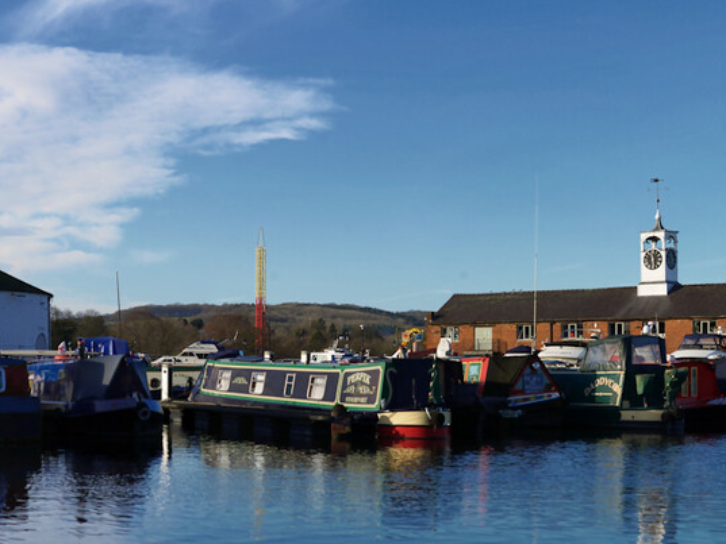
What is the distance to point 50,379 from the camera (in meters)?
34.5

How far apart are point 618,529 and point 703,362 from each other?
2454 centimetres

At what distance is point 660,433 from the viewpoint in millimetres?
35379

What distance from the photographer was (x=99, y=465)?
25764 mm

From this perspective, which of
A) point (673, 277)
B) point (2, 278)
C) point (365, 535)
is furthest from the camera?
point (673, 277)

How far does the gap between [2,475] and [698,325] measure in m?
57.4

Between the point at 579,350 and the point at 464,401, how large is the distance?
14.7 metres

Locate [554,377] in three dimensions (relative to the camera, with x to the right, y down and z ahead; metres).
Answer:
(6.69, 3.69, 39.51)

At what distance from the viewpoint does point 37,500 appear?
1968cm

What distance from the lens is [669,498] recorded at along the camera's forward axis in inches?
809

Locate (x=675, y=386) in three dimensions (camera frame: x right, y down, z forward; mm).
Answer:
(10370, 3829, 37868)

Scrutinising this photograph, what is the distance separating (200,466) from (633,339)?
846 inches

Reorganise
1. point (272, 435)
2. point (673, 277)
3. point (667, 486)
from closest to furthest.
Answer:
point (667, 486), point (272, 435), point (673, 277)

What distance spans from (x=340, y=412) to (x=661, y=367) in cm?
1238

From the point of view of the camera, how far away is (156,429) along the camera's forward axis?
32.0 m

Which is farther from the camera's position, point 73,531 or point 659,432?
point 659,432

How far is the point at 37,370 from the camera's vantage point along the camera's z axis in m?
35.0

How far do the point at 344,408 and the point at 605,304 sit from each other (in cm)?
4849

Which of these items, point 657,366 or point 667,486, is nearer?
point 667,486

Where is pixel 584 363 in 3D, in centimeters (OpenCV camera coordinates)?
(780, 325, 3993)

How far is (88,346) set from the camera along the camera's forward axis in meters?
53.4

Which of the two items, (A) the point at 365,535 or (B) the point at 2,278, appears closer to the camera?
(A) the point at 365,535

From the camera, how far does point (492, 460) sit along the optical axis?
87.2 ft
